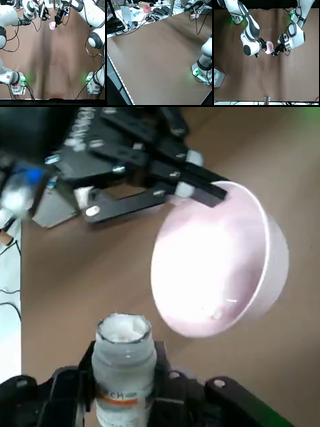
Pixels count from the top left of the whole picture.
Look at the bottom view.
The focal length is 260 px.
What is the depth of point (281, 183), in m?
0.490
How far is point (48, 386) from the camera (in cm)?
10.2
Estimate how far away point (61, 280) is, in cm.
70.8
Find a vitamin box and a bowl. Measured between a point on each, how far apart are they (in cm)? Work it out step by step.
Vitamin box: at (122, 354), depth ≈ 11.7 cm
Bowl: at (215, 274), depth ≈ 27.1 cm
Offset in the image plane ≈ 9.2 cm
Depth offset = 27.1 - 11.7 = 15.4 cm
Straight-line distance = √(offset in the image plane² + depth offset²) = √(9.2² + 15.4²) = 17.9 cm
